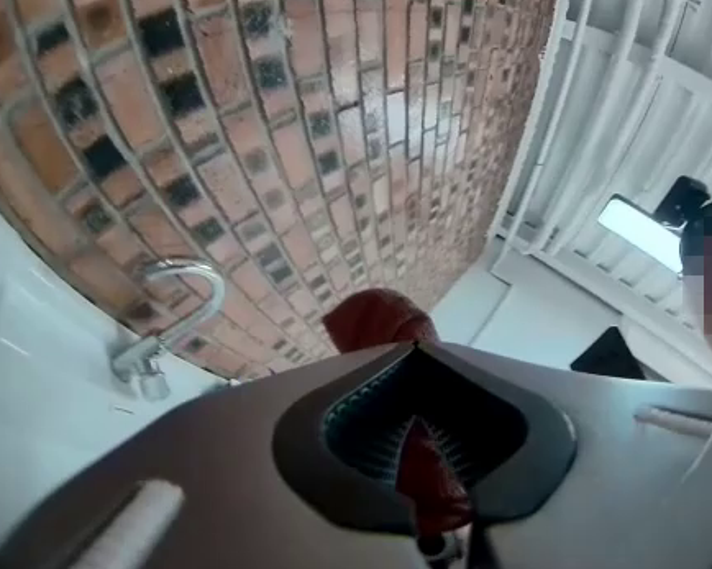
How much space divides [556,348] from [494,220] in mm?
1142

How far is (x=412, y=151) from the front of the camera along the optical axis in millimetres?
553

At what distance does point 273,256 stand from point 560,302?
2.229 meters

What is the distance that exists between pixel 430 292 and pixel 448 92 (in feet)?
3.755

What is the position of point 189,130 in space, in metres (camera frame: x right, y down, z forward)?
(-0.226, -0.183, 0.262)

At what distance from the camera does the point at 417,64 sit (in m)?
0.370

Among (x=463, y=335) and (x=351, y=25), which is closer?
(x=351, y=25)

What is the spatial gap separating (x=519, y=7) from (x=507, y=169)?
0.925 meters

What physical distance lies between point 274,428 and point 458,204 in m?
1.066

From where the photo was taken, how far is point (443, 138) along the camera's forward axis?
59.1 cm

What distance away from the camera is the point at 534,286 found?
178.1 centimetres

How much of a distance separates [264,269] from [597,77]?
72.44 inches

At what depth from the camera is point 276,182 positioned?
1.307 feet

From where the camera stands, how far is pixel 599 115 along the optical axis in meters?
0.725

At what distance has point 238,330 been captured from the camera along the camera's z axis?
1.905ft

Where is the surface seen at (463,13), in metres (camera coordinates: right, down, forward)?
(0.213, -0.601, 0.311)

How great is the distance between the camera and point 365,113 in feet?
1.305

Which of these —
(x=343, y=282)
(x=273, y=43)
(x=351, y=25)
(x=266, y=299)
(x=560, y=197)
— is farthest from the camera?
(x=560, y=197)

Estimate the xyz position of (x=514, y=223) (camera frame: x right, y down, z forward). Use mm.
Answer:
(1164, -416, 1548)

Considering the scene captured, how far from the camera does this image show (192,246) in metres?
0.380

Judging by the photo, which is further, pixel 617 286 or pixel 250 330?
pixel 617 286

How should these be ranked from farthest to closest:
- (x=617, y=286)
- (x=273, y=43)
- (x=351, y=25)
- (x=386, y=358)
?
(x=617, y=286) > (x=351, y=25) > (x=273, y=43) > (x=386, y=358)

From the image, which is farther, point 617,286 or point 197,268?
point 617,286
